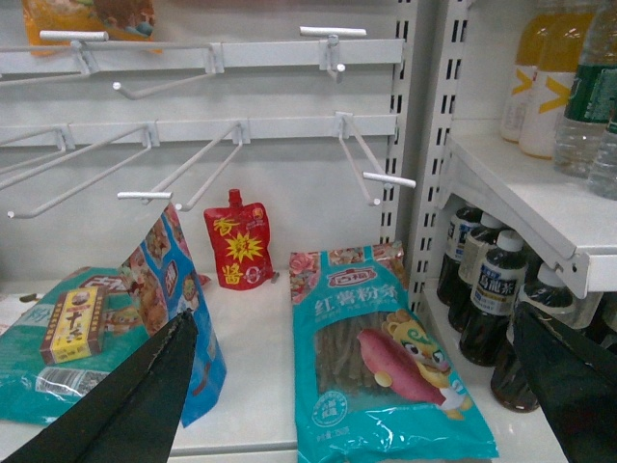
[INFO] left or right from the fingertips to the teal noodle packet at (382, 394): right
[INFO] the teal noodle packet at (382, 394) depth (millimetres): 421
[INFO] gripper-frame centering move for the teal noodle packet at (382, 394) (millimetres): 65 right; 287 down
